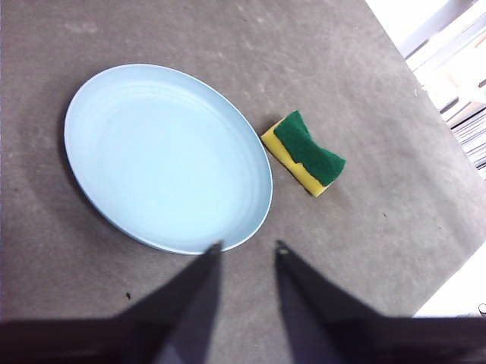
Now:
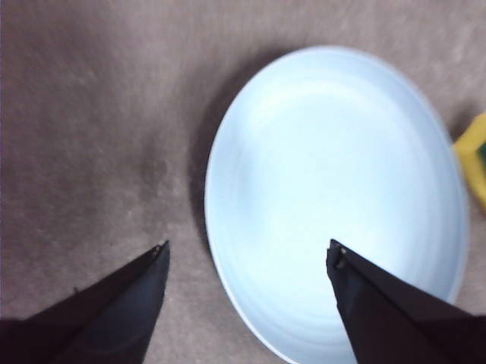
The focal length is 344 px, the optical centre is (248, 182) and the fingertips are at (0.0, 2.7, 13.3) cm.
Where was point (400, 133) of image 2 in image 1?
[220, 123]
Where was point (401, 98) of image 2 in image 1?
[215, 101]
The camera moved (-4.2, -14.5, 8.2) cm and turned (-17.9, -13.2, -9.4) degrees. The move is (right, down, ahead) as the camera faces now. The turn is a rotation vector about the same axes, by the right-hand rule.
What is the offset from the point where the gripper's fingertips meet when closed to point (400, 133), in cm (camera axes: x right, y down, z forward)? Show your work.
Same point in image 1: (220, 123)
Lens distortion: small
Corrected for the turn = (220, 123) rotated by (17.9, 13.2, 9.4) degrees = (322, 3)
Shift in y = 3 − 133 = -130 px
Pixels from centre = 3 − 182 = -179 px
Depth = (focal length × move down − pixels from centre × move ahead) ÷ shift = (344 × (-14.5) − (-179) × 8.2) ÷ (-130) = (-4988 − (-1467.8)) ÷ (-130) = -3520.2 ÷ (-130) = 27.1 cm
Right of the camera = (x − centre x) × depth ÷ focal length = (400 − 248) × 27.1 ÷ 344 = 12.0 cm
Down from the camera = (y − centre y) × depth ÷ focal length = (133 − 182) × 27.1 ÷ 344 = -3.9 cm
From the fingertips = (right, down, depth) − fingertips = (12.0, -3.9, 27.1) − (0.0, 2.7, 13.3) = (12.0, -6.6, 13.8) cm
Between the fingers? no
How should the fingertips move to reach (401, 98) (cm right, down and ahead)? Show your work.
Same point in image 1: (215, 101)
Lens distortion: small
Corrected for the turn = (215, 101) rotated by (17.9, 13.2, 9.4) degrees = (322, -26)
Shift in y = -26 − 98 = -124 px
Pixels from centre = -26 − 182 = -208 px
Depth = (focal length × move down − pixels from centre × move ahead) ÷ shift = (344 × (-14.5) − (-208) × 8.2) ÷ (-124) = (-4988 − (-1705.6)) ÷ (-124) = -3282.4 ÷ (-124) = 26.5 cm
Right of the camera = (x − centre x) × depth ÷ focal length = (401 − 248) × 26.5 ÷ 344 = 11.8 cm
Down from the camera = (y − centre y) × depth ÷ focal length = (98 − 182) × 26.5 ÷ 344 = -6.5 cm
From the fingertips = (right, down, depth) − fingertips = (11.8, -6.5, 26.5) − (0.0, 2.7, 13.3) = (11.8, -9.2, 13.2) cm
Between the fingers? no
